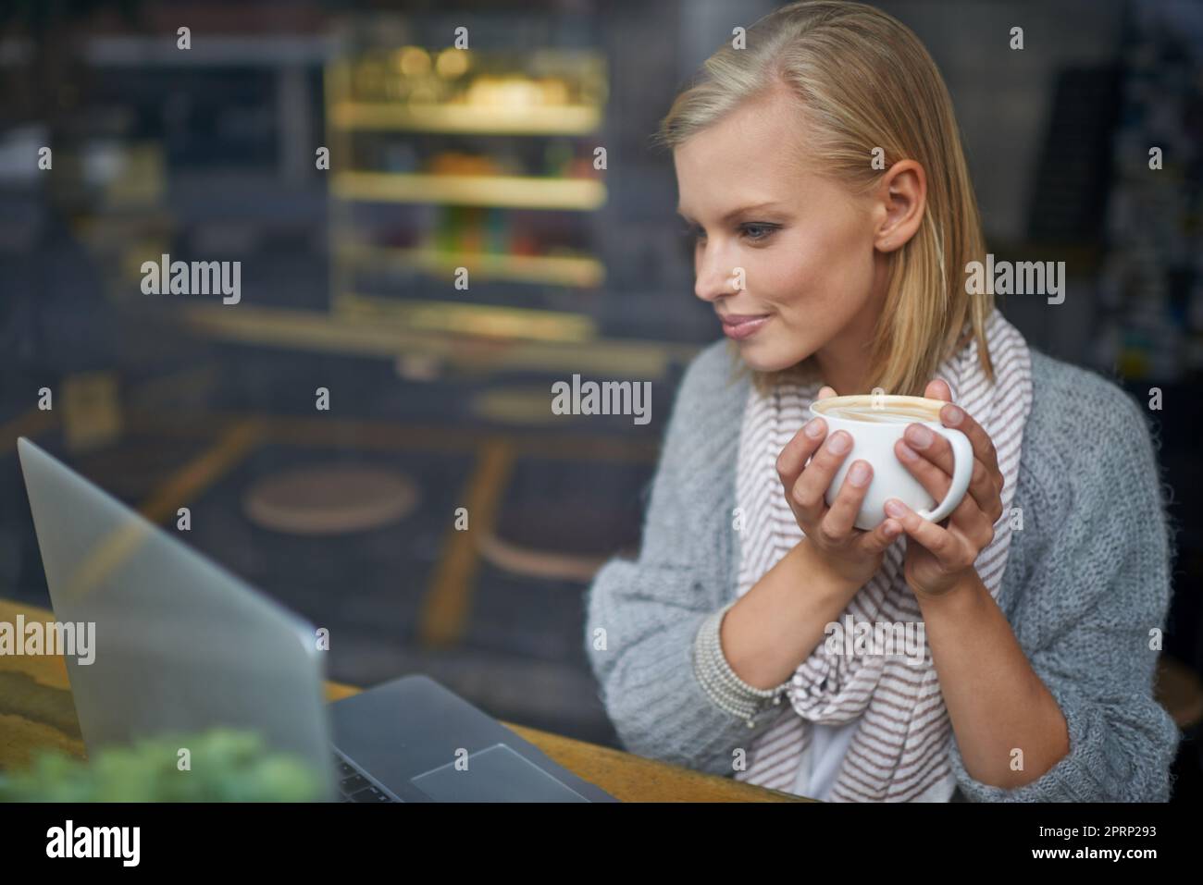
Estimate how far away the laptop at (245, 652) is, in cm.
72.7
